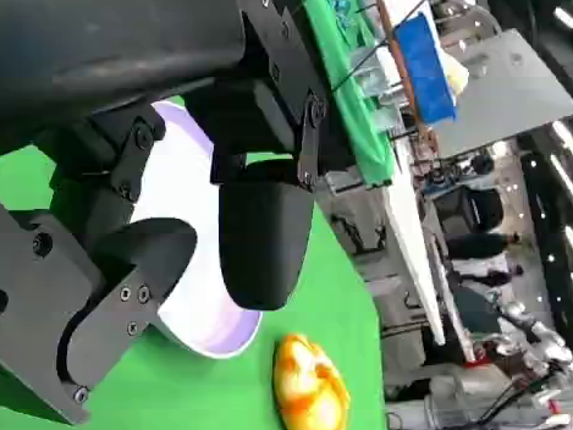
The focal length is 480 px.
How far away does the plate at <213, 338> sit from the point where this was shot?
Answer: 351 mm from the camera.
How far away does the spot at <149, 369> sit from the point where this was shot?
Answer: 292 mm from the camera.
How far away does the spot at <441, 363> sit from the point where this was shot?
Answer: 2496 mm from the camera.
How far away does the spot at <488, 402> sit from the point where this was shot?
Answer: 2249 mm from the camera.
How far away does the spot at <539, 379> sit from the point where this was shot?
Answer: 2187 mm from the camera.
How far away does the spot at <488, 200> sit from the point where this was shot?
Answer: 3184 mm from the camera.
